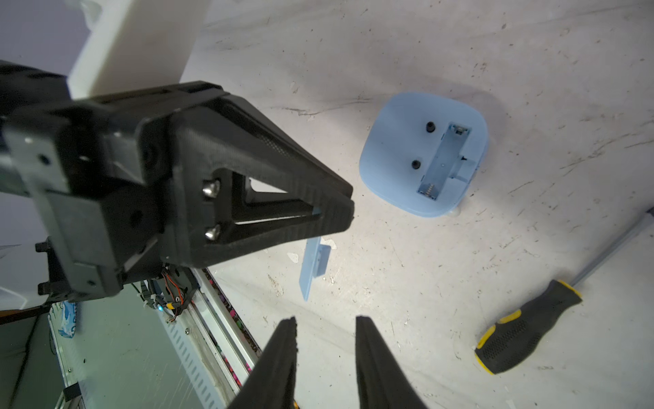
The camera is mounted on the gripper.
What's the actual width across the alarm at (400, 160) in millimeters? Digits only.
=> 90
Estimate the distance that separates the black-and-yellow screwdriver at (526, 326) and the alarm at (400, 160). Report lengths in millimeters. Digits only.
=> 147
Camera distance of the alarm at (400, 160) in millimeters? Digits only.
=> 197
